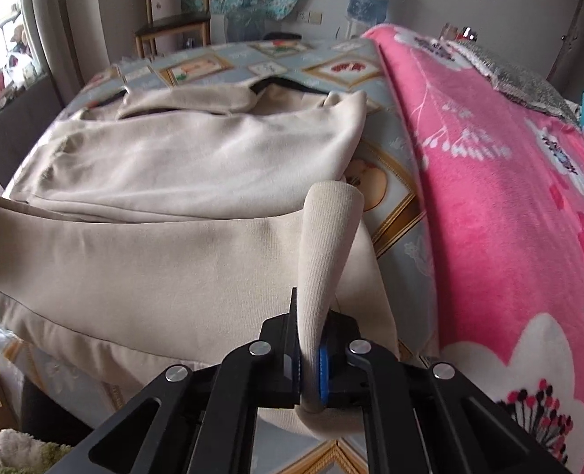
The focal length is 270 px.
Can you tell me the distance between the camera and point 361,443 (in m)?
0.128

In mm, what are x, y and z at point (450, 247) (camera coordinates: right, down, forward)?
(150, 11, 227)

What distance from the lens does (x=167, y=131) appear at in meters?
0.280

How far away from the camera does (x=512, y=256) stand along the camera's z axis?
0.187 meters

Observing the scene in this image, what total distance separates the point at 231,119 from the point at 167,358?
24.5 centimetres

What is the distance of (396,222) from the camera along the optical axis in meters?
0.219

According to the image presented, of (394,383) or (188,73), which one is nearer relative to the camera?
(394,383)

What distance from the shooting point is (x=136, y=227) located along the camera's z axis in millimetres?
188

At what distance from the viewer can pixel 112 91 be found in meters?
0.393

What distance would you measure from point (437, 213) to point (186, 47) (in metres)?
2.000

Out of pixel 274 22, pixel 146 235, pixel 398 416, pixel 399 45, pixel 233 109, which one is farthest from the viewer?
pixel 274 22

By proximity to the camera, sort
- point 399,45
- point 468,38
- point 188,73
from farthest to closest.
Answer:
1. point 468,38
2. point 399,45
3. point 188,73

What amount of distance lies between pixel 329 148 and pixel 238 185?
0.299 ft

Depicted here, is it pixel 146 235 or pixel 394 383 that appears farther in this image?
pixel 146 235

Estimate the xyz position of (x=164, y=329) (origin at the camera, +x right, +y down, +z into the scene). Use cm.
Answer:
(-7.4, 5.4, 13.9)

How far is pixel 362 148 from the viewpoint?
0.267 metres

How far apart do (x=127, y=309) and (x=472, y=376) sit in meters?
0.253

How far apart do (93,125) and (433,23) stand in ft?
7.009

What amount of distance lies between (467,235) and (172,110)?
1.193ft

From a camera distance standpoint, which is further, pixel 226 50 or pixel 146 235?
pixel 226 50

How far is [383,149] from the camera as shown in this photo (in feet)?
0.879

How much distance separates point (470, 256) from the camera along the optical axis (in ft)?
0.684

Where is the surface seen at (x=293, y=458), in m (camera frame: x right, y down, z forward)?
(-0.002, 0.141, 0.129)
